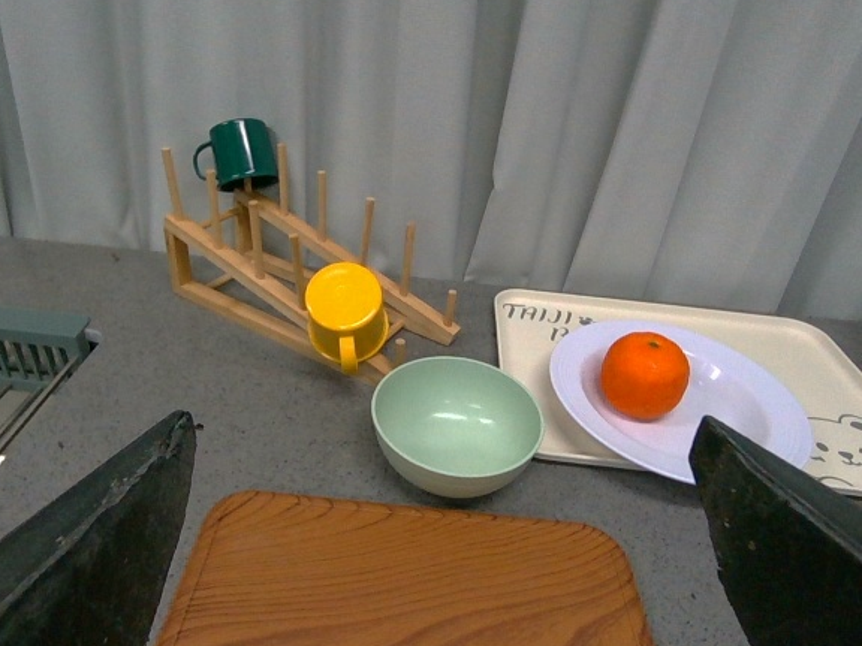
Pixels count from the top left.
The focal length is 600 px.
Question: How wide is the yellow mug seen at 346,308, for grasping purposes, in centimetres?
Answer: 6.9cm

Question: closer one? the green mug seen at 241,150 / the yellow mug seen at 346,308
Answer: The yellow mug

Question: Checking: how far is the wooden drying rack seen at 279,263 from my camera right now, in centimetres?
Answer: 75.8cm

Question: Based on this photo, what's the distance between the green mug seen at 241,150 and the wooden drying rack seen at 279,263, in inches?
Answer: 5.8in

